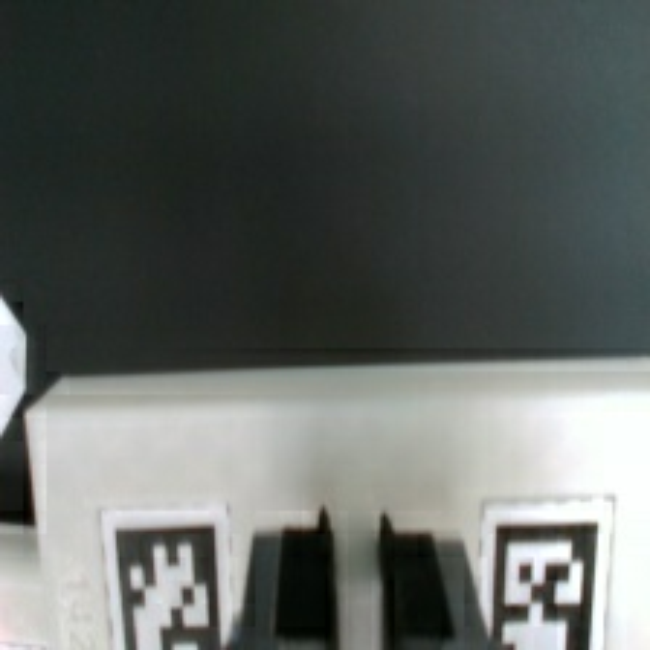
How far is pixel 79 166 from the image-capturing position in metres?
0.136

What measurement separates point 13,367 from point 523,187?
0.524ft

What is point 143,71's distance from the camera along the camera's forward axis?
0.133 metres

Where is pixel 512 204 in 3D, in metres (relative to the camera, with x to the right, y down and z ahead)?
(0.056, -0.020, 0.141)

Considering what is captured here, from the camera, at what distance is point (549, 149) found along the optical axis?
0.457 ft

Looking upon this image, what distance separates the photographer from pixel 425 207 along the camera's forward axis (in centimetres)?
14.0

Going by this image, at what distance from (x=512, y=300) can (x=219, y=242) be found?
9.2 cm

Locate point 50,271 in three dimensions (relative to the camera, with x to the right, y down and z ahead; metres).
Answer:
(-0.084, -0.008, 0.139)

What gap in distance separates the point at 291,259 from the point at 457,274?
0.170 ft

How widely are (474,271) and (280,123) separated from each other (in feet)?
0.214

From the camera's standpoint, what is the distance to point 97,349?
0.143 meters

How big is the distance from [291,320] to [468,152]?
2.41 inches

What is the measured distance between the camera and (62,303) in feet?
0.461

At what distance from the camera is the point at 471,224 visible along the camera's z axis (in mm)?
141

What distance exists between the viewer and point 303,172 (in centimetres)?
13.8

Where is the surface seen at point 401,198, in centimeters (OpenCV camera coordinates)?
(2.2, -2.1, 14.0)

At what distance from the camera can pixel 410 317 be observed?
0.144 m

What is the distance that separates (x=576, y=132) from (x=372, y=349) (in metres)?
0.071
